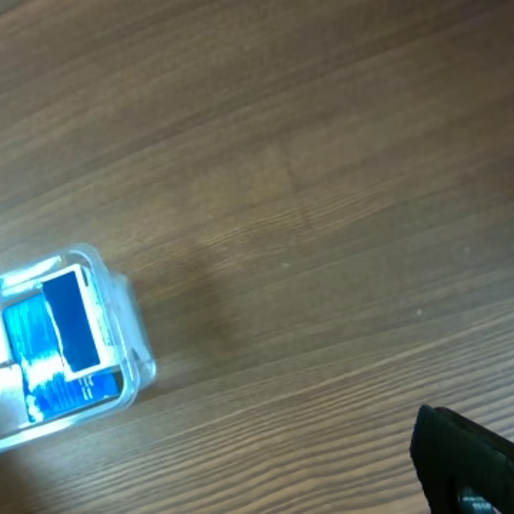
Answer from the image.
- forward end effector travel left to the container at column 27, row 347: 0.28 meters
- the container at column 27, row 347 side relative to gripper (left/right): Left
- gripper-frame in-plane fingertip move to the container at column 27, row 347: 0.16 meters to the left, 0.18 meters down
